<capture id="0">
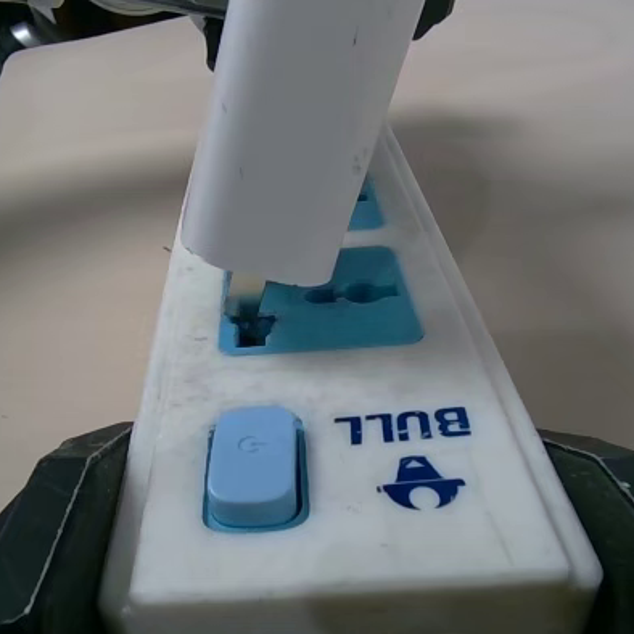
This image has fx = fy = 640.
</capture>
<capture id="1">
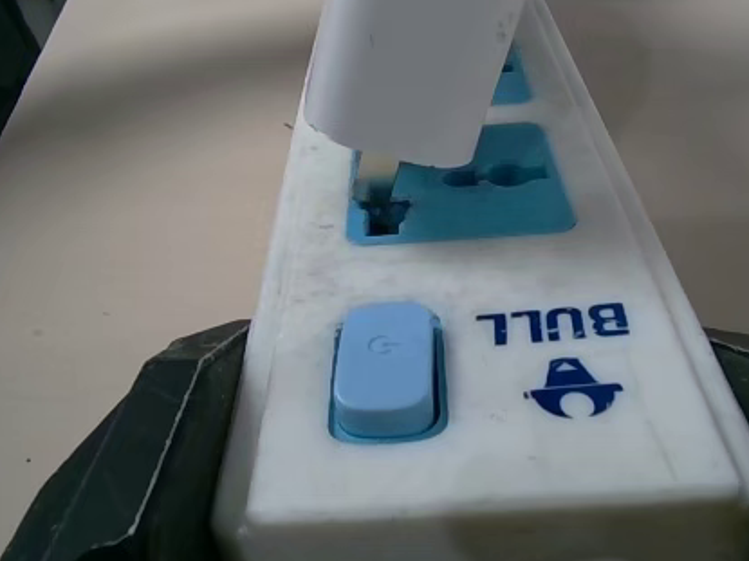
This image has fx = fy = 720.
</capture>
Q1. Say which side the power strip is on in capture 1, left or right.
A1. right

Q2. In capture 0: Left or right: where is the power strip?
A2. right

